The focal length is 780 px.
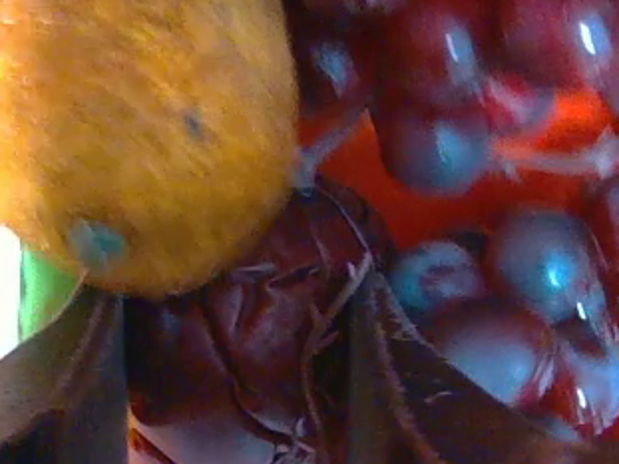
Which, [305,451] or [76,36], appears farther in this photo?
[305,451]

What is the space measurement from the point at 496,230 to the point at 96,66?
89 millimetres

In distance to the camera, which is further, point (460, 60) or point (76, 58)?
point (460, 60)

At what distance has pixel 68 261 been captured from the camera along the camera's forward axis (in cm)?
11.2

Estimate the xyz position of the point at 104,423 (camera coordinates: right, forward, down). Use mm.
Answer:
(-21, 81, 20)

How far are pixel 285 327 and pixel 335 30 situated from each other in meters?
0.050

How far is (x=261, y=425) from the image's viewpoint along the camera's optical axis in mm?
128

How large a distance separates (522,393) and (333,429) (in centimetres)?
3.4

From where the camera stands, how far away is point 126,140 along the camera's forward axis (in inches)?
4.05

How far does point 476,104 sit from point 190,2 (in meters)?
0.055

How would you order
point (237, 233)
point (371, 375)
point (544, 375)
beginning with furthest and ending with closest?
point (544, 375) → point (237, 233) → point (371, 375)

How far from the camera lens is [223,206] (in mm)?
113

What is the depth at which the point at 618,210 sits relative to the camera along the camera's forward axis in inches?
6.08

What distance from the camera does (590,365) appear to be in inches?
5.80

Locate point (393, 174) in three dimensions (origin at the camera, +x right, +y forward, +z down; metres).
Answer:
(0.015, 0.144, -0.011)

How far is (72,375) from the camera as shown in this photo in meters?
0.091

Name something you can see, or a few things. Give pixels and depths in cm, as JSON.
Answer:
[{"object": "brown kiwi", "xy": [122, 78], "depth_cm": 10.0}]

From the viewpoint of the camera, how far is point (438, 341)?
0.459ft
